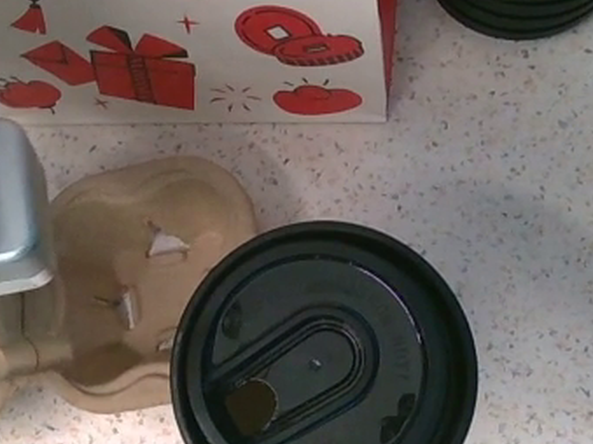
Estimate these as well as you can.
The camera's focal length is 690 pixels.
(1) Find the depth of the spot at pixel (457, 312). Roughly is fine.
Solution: 19 cm
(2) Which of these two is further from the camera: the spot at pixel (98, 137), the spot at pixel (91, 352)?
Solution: The spot at pixel (98, 137)
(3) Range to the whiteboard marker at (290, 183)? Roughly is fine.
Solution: Whiteboard marker not visible
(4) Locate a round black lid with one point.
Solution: (326, 373)
